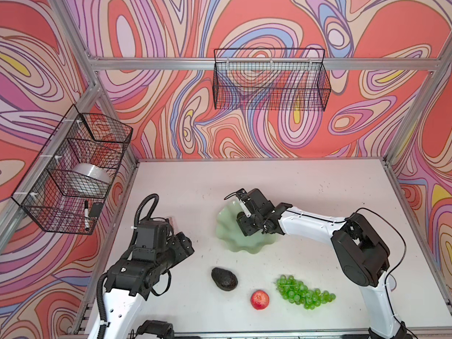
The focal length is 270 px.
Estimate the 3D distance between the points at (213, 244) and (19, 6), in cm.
84.6
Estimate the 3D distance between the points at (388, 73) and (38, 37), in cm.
110.5
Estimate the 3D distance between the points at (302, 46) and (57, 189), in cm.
87.7
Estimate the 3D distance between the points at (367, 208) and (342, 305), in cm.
41.7
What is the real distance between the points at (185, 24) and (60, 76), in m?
0.409
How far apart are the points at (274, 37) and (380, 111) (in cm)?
54.1
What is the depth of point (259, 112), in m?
1.103
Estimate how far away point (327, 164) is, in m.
1.263
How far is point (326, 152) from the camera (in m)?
1.269
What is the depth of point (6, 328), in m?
0.606
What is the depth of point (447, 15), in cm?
83.4
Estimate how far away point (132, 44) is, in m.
0.879
